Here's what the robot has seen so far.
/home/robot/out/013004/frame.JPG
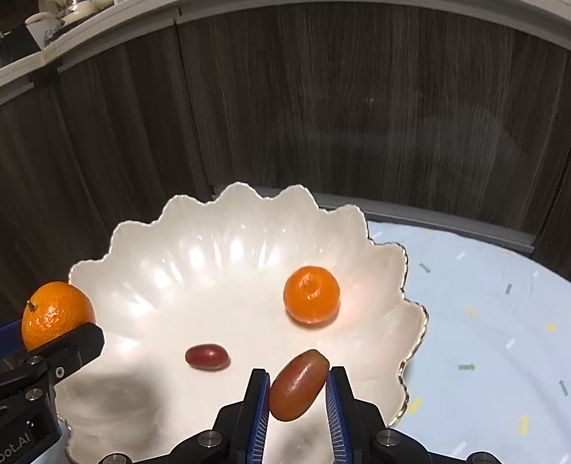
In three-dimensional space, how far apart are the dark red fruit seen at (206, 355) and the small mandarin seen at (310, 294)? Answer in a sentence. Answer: Taking depth into account, the dark red fruit seen at (206, 355) and the small mandarin seen at (310, 294) are 9.1 cm apart.
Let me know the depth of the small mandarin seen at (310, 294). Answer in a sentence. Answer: From the viewpoint of this photo, the small mandarin seen at (310, 294) is 23.7 cm away.
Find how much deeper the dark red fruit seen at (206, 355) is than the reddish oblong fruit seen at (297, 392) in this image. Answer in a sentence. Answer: The depth of the dark red fruit seen at (206, 355) minus the depth of the reddish oblong fruit seen at (297, 392) comes out to 11.5 cm.
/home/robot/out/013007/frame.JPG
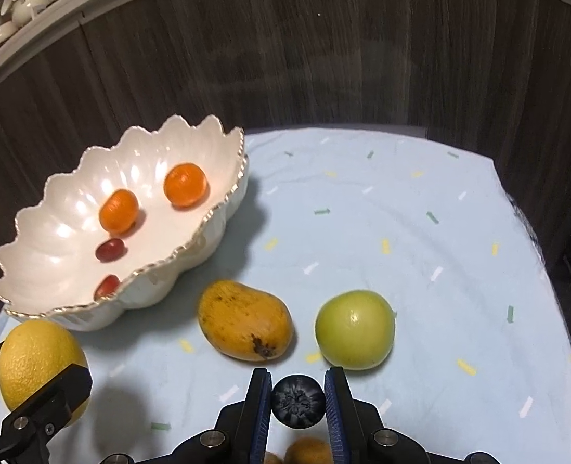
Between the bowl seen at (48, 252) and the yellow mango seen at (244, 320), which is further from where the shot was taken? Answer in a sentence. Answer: Depth comparison of the yellow mango seen at (244, 320) and the bowl seen at (48, 252): the farther is the bowl.
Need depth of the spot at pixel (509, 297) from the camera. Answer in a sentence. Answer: The estimated depth of the spot at pixel (509, 297) from the camera is 19.1 cm.
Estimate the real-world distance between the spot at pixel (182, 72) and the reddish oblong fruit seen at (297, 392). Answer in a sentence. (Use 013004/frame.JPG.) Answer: The actual distance between the spot at pixel (182, 72) and the reddish oblong fruit seen at (297, 392) is close to 50.9 cm.
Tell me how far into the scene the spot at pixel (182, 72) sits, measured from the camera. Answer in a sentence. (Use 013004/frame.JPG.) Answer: From the lens, the spot at pixel (182, 72) is about 45.9 cm away.
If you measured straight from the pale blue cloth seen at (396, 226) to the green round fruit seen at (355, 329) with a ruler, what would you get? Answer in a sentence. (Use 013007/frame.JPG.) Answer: The distance from the pale blue cloth seen at (396, 226) to the green round fruit seen at (355, 329) is 13.2 cm.
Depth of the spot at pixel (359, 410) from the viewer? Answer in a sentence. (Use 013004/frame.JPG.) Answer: The distance between the camera and the spot at pixel (359, 410) comes out to 8.3 cm.
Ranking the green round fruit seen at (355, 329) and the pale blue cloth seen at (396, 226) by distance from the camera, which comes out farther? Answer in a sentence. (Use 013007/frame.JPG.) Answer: Depth comparison of the green round fruit seen at (355, 329) and the pale blue cloth seen at (396, 226): the farther is the pale blue cloth.
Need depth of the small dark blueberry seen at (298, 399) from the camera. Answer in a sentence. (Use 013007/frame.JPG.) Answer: The small dark blueberry seen at (298, 399) lies at roughly 9.6 cm from the camera.
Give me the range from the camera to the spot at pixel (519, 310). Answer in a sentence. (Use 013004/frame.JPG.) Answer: The distance between the lens and the spot at pixel (519, 310) is 24.2 cm.
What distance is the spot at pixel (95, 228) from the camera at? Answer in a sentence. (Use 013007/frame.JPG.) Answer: In camera coordinates, the spot at pixel (95, 228) has a depth of 33.2 cm.
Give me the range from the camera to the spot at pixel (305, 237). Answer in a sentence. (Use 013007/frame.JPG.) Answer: The z-distance from the camera to the spot at pixel (305, 237) is 27.2 cm.
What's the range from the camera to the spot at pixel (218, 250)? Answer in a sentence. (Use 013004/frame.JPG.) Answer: The z-distance from the camera to the spot at pixel (218, 250) is 31.2 cm.
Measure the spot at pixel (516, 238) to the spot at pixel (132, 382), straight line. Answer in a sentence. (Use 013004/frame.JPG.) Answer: Measured in 3D, the distance from the spot at pixel (516, 238) to the spot at pixel (132, 382) is 55.2 cm.
